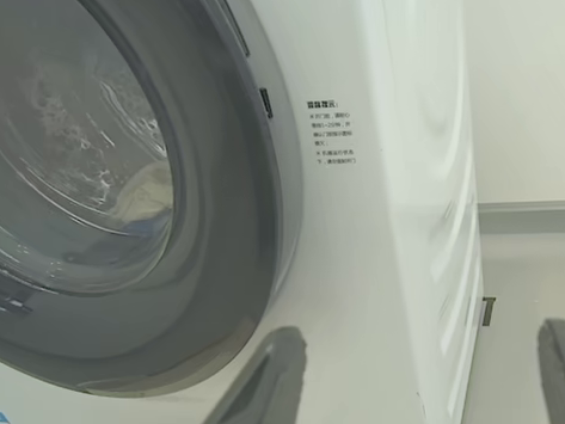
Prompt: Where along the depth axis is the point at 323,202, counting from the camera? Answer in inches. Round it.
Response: 17 inches

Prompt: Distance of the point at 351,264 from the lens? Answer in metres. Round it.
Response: 0.45 metres

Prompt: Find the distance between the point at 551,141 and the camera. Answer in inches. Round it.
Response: 37 inches

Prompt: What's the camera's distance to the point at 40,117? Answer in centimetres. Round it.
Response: 56 centimetres

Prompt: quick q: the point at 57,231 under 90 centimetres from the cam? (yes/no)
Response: yes

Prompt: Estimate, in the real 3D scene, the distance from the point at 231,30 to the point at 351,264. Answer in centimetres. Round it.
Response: 18 centimetres

